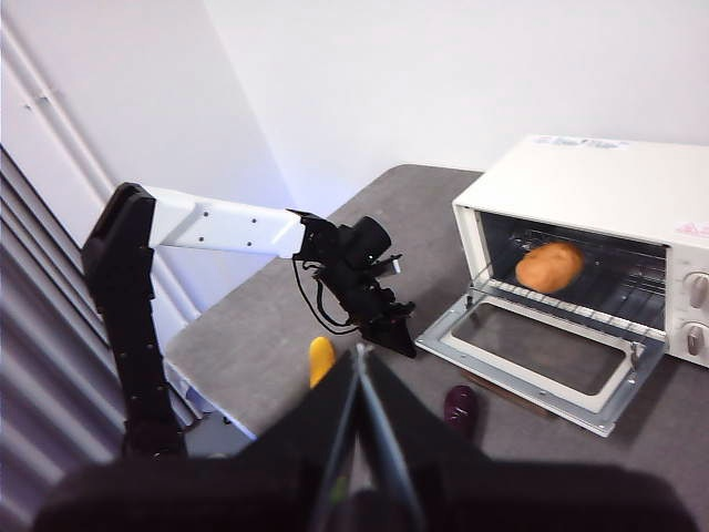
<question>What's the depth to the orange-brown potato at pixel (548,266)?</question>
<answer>677 millimetres</answer>
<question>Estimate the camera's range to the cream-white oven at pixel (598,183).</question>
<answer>653 millimetres</answer>
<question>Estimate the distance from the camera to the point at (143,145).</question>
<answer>1522 millimetres</answer>
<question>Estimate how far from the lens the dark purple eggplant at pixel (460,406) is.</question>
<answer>656 millimetres</answer>
